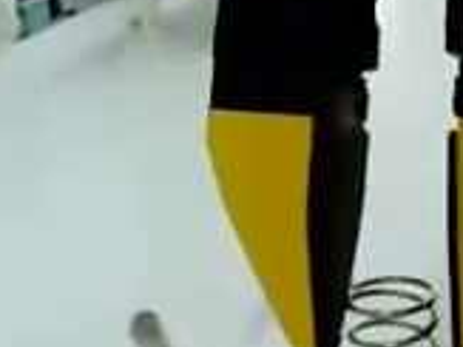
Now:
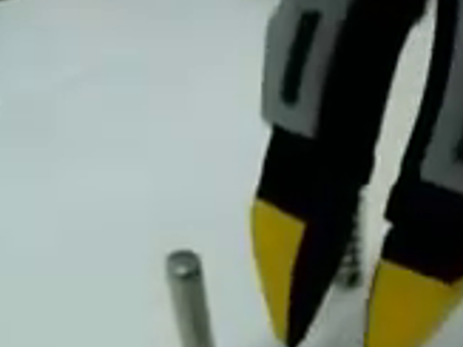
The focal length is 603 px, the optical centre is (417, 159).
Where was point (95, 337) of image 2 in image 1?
out of view
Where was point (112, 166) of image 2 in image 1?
out of view
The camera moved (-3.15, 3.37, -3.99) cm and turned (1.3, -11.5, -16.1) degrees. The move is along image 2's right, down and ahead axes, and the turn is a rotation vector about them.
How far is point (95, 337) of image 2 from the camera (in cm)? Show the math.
Match in image 1: out of view, so can't triangulate
Estimated depth ≈ 21.1 cm
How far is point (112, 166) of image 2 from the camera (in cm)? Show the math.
Match in image 1: out of view, so can't triangulate
Estimated depth ≈ 34.4 cm
